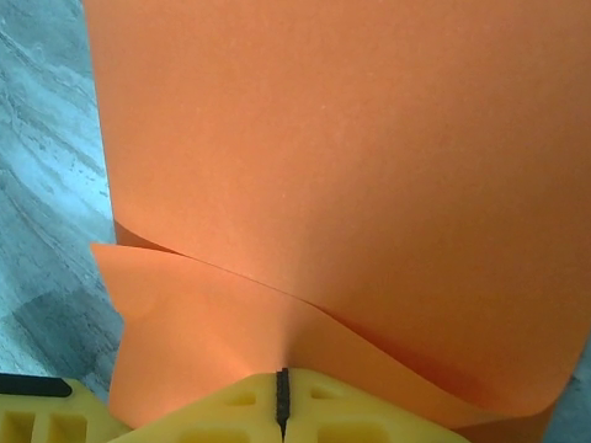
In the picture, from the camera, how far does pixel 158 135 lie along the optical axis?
9.5 cm

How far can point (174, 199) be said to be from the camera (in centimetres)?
9.9

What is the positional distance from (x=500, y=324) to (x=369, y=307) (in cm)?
2.0

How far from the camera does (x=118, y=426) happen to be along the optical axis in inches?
5.39

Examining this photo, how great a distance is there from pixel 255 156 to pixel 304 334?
0.033 metres

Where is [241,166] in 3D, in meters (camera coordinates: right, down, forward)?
(-0.009, -0.010, 0.084)

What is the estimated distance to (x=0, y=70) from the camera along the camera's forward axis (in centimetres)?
12.7

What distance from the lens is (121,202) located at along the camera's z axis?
11.1cm

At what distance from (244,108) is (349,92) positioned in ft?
0.067

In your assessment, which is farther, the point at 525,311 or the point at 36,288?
the point at 36,288

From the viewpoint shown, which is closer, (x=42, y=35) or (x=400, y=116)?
(x=400, y=116)

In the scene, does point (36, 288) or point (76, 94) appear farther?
point (36, 288)

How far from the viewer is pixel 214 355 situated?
0.107 m

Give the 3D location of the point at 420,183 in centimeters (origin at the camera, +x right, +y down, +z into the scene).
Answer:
(1.7, -0.5, 6.6)

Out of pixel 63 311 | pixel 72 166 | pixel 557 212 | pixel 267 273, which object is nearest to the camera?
pixel 557 212

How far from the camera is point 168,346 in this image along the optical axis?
0.116 metres

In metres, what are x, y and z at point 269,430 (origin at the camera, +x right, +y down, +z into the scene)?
(-0.004, 0.030, 0.069)

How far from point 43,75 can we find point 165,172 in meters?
0.047

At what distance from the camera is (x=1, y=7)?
116mm

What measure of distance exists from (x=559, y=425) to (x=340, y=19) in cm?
6.2

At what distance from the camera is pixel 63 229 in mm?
135

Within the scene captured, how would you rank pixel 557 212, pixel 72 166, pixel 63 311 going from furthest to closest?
pixel 63 311, pixel 72 166, pixel 557 212

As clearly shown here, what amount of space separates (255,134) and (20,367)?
185 millimetres
